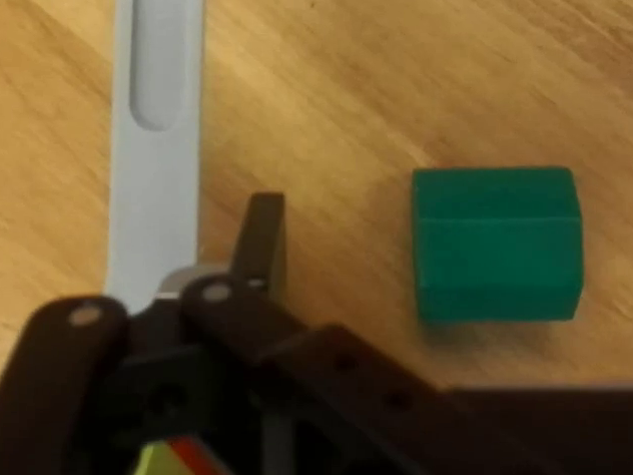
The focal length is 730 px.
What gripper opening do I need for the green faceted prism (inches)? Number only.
1.5
